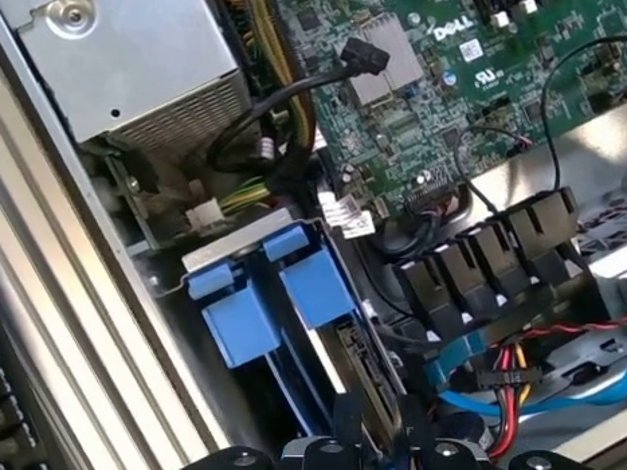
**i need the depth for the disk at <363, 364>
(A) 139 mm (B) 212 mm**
(B)

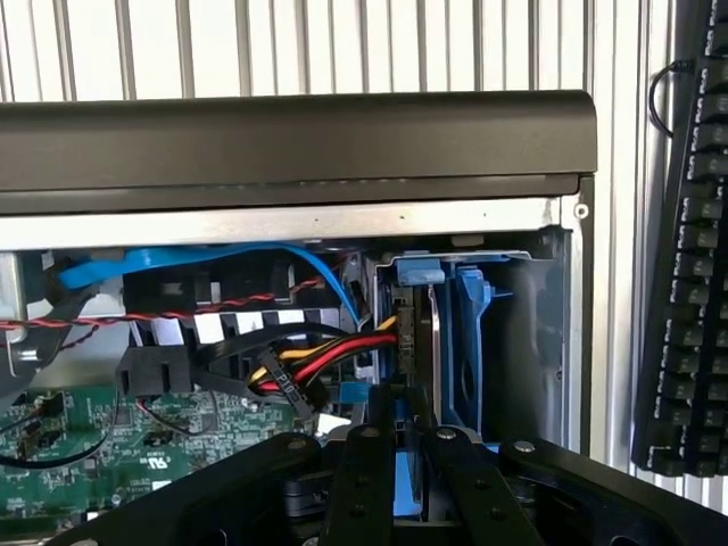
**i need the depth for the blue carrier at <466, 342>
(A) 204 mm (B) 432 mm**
(A)

